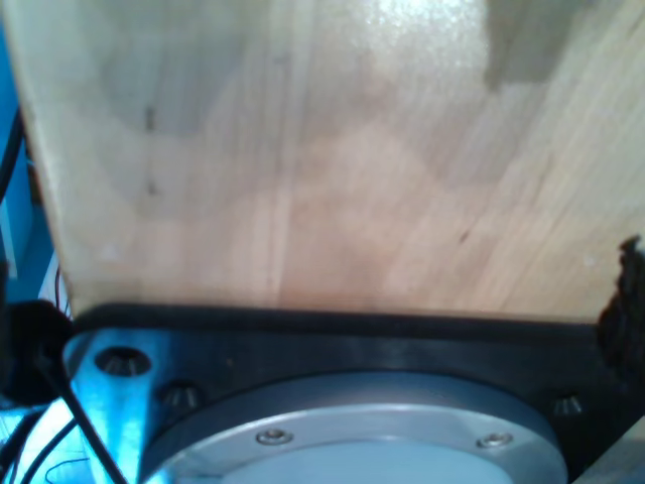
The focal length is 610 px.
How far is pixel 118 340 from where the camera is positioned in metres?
0.128

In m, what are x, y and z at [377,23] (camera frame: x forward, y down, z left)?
(0.087, -0.031, -0.008)

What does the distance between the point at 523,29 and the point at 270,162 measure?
0.144 feet

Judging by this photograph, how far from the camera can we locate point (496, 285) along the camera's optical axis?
0.131 metres

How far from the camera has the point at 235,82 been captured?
9.3cm

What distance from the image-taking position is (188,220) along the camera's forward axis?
0.368 feet

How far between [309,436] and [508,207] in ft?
0.227

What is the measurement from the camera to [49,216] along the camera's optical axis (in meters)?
0.111

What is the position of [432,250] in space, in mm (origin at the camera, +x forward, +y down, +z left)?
(122, 1, -22)

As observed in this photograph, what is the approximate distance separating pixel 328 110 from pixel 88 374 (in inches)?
3.23

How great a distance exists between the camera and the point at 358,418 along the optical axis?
139 millimetres

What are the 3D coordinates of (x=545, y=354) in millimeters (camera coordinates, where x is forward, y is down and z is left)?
(142, 25, -52)

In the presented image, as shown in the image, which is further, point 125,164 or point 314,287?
point 314,287

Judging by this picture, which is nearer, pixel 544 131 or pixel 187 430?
pixel 544 131

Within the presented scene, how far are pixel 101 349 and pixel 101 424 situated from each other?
31 millimetres

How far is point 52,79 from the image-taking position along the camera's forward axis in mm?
91

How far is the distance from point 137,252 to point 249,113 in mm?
39

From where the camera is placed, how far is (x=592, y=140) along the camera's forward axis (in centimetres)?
10.4

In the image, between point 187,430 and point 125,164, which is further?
point 187,430

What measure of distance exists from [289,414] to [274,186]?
55mm

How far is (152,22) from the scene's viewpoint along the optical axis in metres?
0.086
